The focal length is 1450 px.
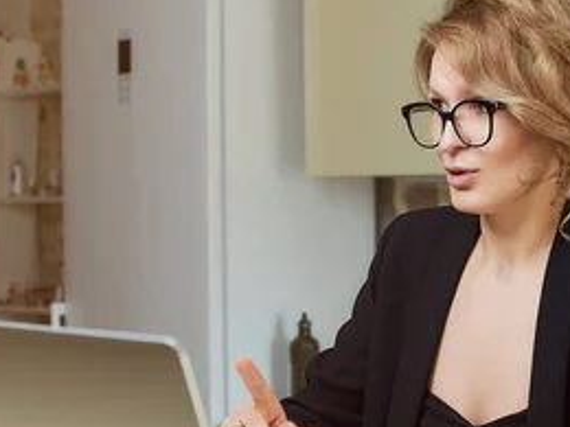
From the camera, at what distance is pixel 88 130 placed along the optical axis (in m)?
4.26

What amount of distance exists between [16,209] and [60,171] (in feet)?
0.88

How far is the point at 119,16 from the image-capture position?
13.5 ft

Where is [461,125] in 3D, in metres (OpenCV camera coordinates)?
(0.23, -0.11, 1.88)

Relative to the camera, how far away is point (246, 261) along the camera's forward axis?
3.94m

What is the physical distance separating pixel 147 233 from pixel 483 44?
2.26m

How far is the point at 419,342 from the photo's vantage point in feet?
6.50

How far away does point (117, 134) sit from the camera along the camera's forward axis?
13.6ft

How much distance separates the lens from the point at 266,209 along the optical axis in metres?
3.98

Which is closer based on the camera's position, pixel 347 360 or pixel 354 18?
pixel 347 360

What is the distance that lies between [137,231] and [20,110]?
4.18ft

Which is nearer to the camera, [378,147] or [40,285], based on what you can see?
[378,147]

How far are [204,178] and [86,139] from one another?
1.85ft

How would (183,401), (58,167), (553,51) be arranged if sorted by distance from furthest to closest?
(58,167)
(553,51)
(183,401)

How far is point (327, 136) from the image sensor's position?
380cm

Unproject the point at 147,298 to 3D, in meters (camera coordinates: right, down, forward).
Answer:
(-0.38, 0.24, 4.05)

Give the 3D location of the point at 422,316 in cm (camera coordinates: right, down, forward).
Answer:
(19, 14, 200)

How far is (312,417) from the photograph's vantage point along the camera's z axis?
2072 mm

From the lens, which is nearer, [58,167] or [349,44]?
[349,44]

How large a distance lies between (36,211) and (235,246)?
5.14ft

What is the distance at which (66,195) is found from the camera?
435 cm

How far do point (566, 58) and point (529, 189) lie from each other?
0.18 meters

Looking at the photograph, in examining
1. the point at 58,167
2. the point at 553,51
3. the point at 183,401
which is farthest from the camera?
the point at 58,167
